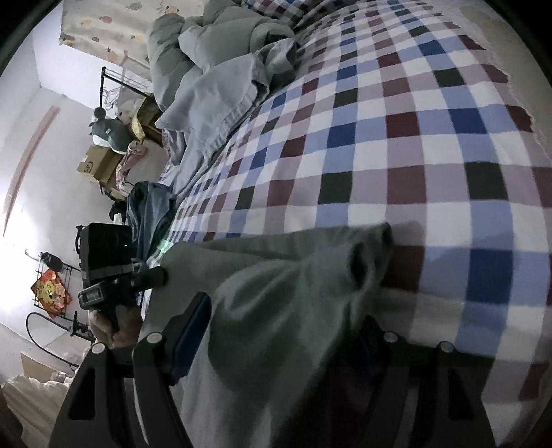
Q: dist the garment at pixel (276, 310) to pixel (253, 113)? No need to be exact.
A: ~283mm.
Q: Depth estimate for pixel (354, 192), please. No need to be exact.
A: ~124mm.
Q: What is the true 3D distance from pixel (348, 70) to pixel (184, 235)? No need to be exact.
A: ~310mm.
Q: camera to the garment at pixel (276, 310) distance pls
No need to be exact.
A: ~94mm.
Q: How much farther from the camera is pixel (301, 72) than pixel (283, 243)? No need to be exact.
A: ~79mm.
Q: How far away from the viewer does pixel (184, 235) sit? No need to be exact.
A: ~304mm.
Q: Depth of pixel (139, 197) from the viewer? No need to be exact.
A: ~509mm.
